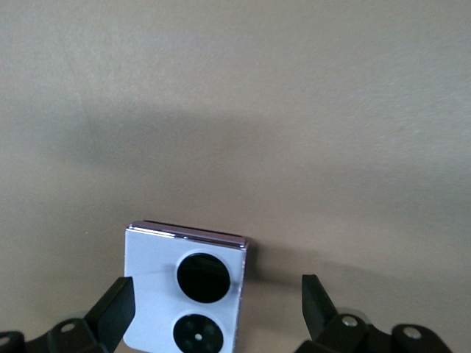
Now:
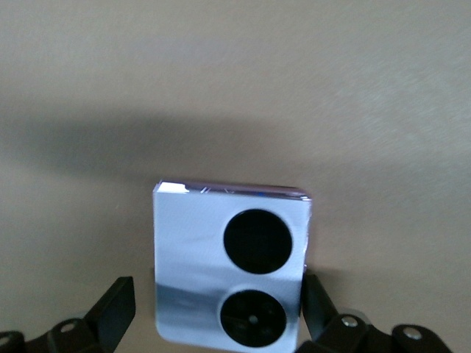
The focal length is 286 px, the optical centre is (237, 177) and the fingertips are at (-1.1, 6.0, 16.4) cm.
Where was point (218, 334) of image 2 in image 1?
[171, 346]
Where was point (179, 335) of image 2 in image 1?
[141, 344]
